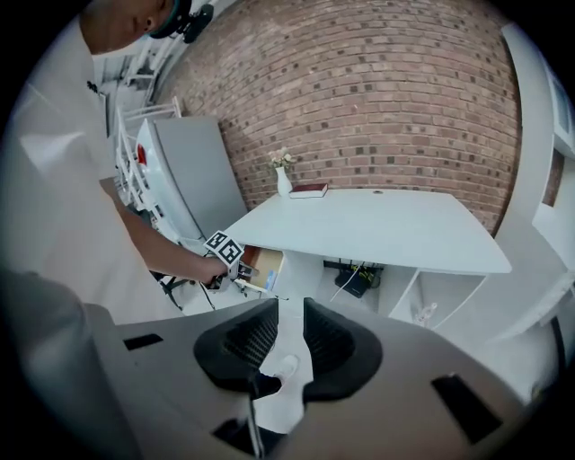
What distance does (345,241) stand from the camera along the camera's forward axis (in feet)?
1.520

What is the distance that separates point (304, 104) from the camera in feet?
2.197

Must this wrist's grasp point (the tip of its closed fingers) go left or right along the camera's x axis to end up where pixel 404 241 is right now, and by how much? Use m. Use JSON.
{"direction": "right", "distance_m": 0.411}

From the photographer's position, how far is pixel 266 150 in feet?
3.133

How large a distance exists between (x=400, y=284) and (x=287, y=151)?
1005mm

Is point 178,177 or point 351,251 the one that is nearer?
point 351,251

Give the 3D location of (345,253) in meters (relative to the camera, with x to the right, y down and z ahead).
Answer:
(0.187, 0.077, 0.416)

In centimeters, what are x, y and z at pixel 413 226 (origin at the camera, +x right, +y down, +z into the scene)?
(49.6, -1.3, 42.1)

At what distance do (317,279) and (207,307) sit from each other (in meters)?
1.159

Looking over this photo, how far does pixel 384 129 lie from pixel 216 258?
101.6cm

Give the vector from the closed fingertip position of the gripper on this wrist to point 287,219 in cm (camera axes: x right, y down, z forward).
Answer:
(0.9, -10.7, 58.6)

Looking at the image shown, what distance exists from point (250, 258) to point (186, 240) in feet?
2.378

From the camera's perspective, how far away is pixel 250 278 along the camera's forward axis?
779 millimetres

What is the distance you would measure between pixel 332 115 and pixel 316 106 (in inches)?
4.57

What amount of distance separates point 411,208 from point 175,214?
59.05 inches

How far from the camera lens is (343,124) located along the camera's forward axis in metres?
0.655

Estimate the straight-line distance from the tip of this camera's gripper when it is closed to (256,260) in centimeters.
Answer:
76.9

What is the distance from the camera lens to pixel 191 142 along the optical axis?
2.476ft

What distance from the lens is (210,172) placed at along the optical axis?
0.935 meters

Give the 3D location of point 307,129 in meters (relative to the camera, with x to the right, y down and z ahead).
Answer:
(0.130, -0.649, 0.757)

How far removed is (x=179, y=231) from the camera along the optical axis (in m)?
1.057

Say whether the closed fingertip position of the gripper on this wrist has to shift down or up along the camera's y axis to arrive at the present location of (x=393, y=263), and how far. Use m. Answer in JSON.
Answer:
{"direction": "down", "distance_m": 0.046}

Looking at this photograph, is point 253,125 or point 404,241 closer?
point 404,241

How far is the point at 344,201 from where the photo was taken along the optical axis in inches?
28.16

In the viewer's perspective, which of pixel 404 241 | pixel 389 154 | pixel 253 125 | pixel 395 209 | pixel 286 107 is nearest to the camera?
pixel 404 241

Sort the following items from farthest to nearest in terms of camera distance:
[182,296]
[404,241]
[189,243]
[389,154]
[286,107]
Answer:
[182,296] > [189,243] > [286,107] > [389,154] > [404,241]

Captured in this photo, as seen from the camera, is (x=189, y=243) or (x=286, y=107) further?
(x=189, y=243)
